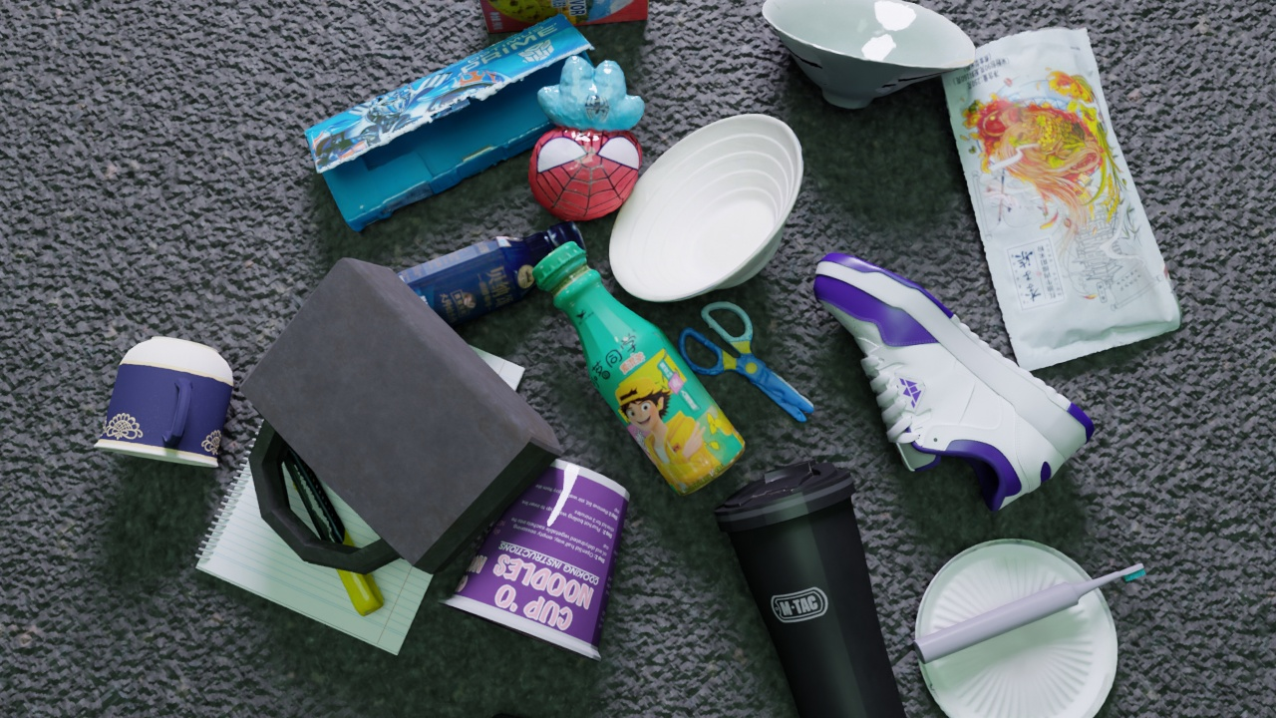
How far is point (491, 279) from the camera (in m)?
0.711
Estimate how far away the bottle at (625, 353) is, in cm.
70.7
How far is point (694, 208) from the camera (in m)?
0.697
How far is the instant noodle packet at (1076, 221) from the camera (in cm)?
75.9
